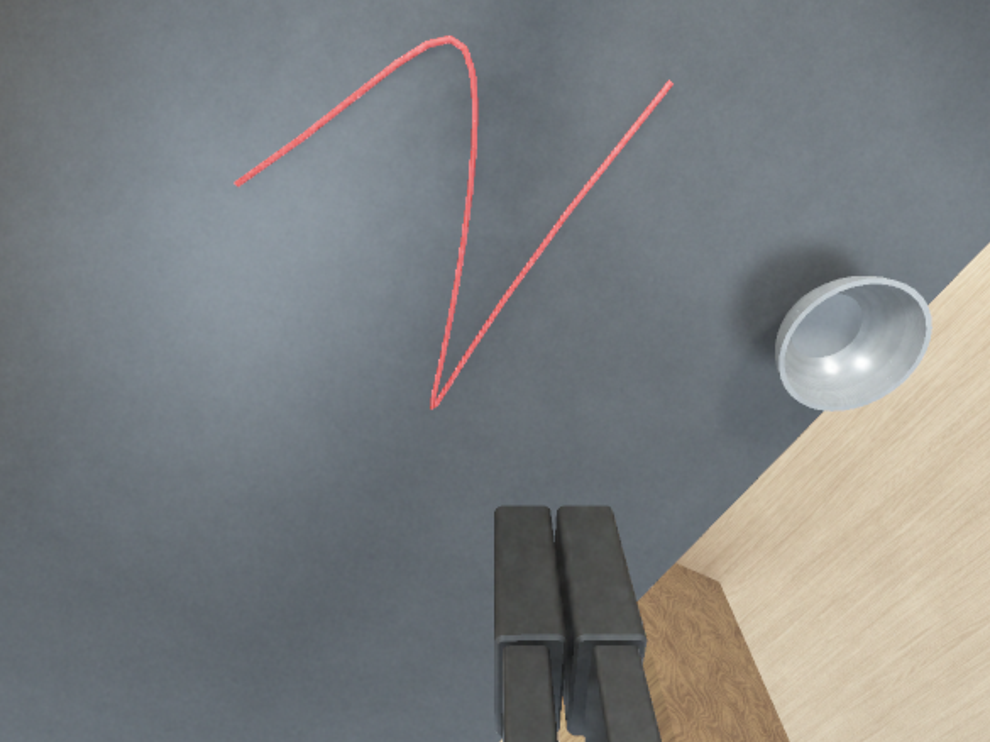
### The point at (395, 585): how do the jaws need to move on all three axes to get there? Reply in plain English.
For the tool tip to get to the point at (395, 585), move it 8.9 cm to the left, 27.9 cm down and 23.8 cm forward.

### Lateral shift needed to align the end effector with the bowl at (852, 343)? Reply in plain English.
Measured left/right from the fingertips, the bowl sits 20.6 cm to the right.

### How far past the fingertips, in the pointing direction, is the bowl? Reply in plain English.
To be level with the bowl, the gripper must still advance 23.4 cm.

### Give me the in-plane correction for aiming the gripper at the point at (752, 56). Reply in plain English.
The planar move that aligns the end effector with the point at (752, 56) is 11.5 cm to the right and 8.3 cm up.

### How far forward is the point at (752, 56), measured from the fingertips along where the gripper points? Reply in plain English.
The axial distance from the jaws to the point at (752, 56) is 23.5 cm.

